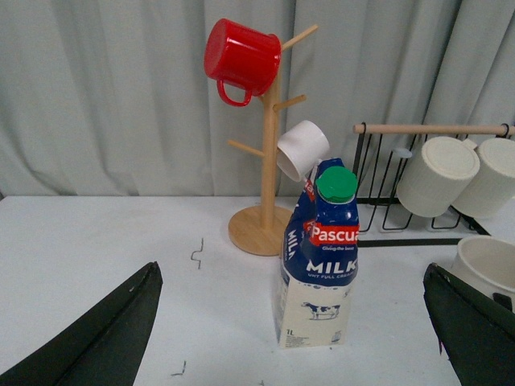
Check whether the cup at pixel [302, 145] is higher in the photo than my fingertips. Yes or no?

Yes.

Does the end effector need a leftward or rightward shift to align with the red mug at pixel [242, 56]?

Left.

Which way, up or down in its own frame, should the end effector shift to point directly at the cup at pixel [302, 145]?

Down.

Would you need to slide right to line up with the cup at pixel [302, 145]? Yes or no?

Yes.

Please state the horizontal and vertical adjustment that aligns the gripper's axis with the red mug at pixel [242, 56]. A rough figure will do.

Left: 0.03 metres, then up: 0.03 metres.

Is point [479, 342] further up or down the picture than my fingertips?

Down.

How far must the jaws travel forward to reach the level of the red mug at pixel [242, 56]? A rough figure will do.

Approximately 0.31 metres.

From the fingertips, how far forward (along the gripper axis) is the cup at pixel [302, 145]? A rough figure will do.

Approximately 0.36 metres.

